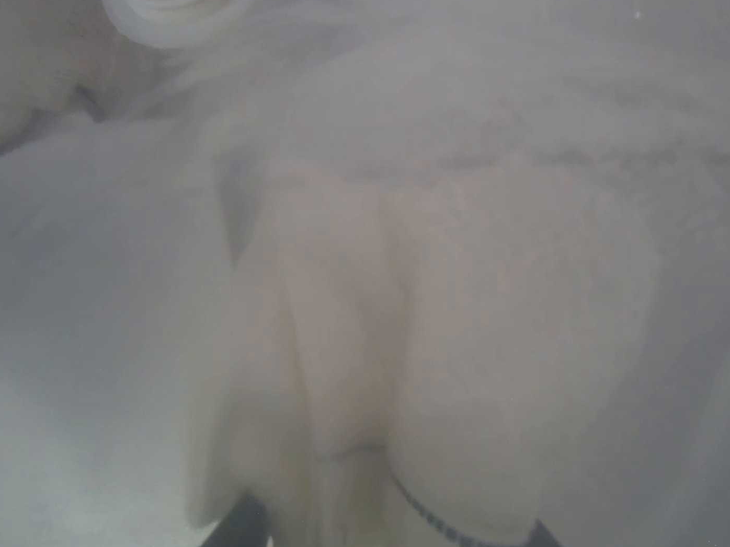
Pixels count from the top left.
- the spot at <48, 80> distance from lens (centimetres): 15.8
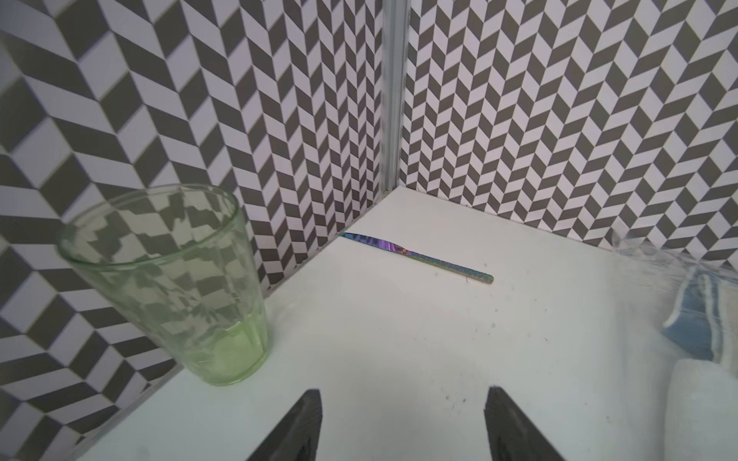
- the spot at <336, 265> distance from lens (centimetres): 34.2
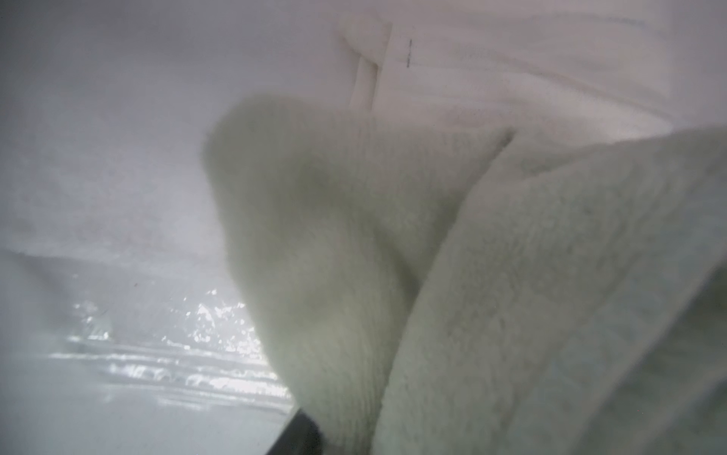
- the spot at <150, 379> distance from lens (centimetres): 13.4
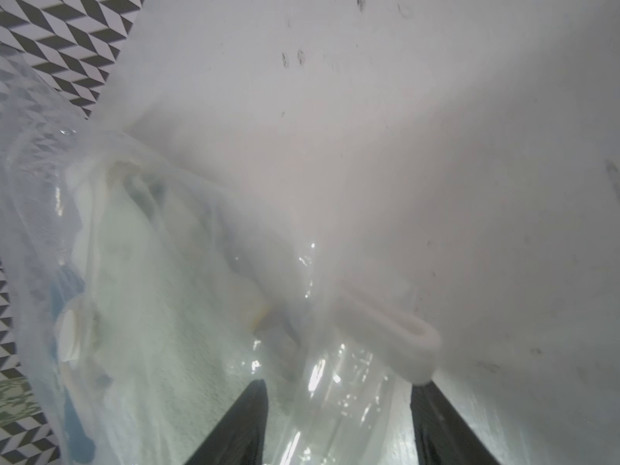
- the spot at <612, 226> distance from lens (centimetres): 7.6
